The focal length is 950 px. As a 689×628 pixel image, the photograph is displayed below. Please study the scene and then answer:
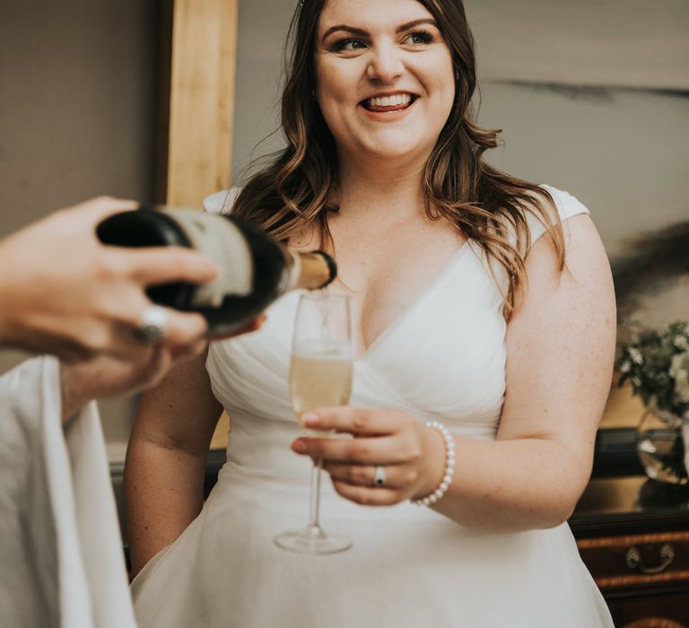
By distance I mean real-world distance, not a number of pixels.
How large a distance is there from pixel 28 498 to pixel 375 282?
2.99 ft

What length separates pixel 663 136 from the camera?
3.49 m

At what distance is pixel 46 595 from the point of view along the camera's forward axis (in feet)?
4.35

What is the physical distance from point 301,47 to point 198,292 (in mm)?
1230

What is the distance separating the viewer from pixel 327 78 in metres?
2.04

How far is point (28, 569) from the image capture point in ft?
4.43

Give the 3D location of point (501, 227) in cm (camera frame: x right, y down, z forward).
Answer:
(33, -18, 200)

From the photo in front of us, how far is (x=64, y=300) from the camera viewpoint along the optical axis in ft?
3.09

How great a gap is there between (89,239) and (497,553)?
3.62ft

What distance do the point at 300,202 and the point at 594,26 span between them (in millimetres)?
1645

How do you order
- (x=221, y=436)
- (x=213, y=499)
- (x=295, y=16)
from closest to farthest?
(x=213, y=499) < (x=295, y=16) < (x=221, y=436)

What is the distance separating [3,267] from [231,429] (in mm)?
1170

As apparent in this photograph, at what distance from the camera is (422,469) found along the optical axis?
1386mm

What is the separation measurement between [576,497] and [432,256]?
2.04ft

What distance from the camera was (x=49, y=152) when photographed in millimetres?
2805

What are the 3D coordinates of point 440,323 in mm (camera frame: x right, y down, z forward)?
(193, 19, 1906)

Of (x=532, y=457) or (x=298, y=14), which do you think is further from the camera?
(x=298, y=14)

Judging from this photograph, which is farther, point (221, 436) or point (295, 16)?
point (221, 436)

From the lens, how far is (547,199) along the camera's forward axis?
2.01 metres

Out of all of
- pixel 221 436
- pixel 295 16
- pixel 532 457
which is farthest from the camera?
pixel 221 436

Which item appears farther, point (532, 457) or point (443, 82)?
point (443, 82)

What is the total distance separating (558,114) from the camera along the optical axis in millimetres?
3316

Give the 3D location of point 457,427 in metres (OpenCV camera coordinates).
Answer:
(0.22, 0.22, 1.87)
